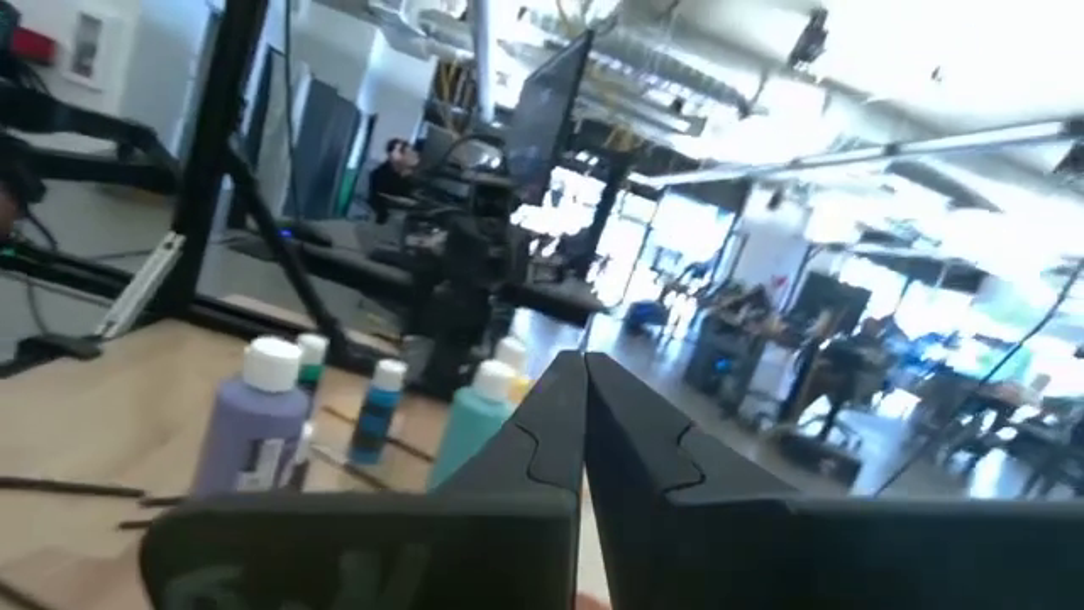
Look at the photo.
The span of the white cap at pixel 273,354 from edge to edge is 1.1 in.
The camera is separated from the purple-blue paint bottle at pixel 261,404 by 11.6 in.
